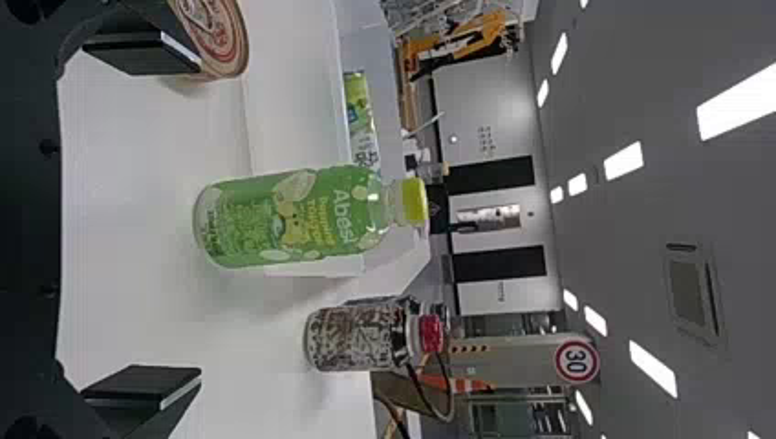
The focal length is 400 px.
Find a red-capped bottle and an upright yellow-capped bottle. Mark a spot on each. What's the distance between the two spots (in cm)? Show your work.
Red-capped bottle: pixel (355, 337), depth: about 38.8 cm
Upright yellow-capped bottle: pixel (293, 220), depth: about 25.6 cm
Difference in the image plane: about 11.9 cm
Depth difference = 38.8 - 25.6 = 13.2 cm
Straight-line distance = sqrt(difference in the image plane^2 + depth difference^2) = sqrt(11.9^2 + 13.2^2) = 17.8 cm
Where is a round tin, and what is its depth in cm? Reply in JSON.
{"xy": [215, 33], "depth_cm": 26.5}
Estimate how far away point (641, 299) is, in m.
4.656
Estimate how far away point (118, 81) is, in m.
0.221
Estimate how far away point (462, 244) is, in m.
8.329
